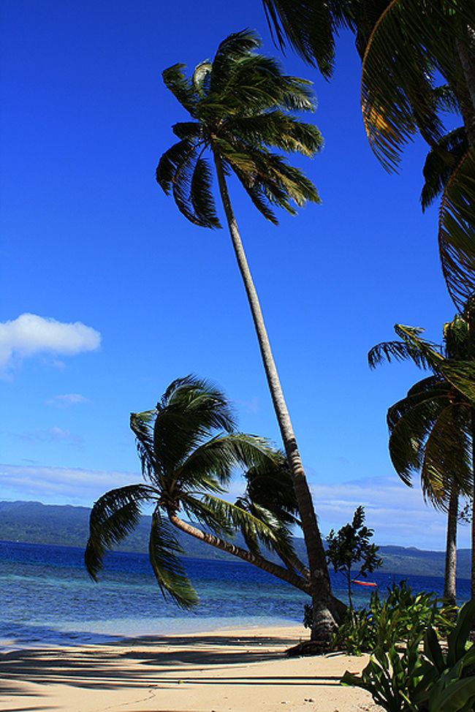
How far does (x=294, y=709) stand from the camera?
17.0 ft

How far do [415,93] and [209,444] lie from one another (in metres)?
8.56

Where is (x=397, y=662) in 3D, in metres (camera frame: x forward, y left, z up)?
(4.12, -1.19, -2.27)

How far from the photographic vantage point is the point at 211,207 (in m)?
14.9

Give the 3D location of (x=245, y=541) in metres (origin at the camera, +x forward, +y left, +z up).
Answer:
(12.12, -0.18, -4.02)

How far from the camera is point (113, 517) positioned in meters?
11.6

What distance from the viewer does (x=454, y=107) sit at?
15078 mm

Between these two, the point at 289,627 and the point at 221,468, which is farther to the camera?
the point at 289,627

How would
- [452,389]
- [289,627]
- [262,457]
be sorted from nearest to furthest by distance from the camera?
[452,389], [262,457], [289,627]

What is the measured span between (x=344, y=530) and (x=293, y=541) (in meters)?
1.72

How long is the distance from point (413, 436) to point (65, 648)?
9488 millimetres

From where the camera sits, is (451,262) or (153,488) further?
(153,488)

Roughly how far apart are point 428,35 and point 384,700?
185 inches

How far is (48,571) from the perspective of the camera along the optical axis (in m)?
47.3

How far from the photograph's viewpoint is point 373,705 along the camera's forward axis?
507 cm

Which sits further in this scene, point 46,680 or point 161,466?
point 161,466

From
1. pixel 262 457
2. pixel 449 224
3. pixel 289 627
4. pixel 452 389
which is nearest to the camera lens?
pixel 449 224

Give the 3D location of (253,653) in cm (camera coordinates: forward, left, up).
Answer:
(1152, -34, -615)

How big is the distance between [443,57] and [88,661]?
11543 millimetres

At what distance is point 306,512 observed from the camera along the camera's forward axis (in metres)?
10.8

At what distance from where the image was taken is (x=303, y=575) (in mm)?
11789

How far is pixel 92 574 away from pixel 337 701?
25.8 ft

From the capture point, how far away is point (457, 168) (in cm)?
402
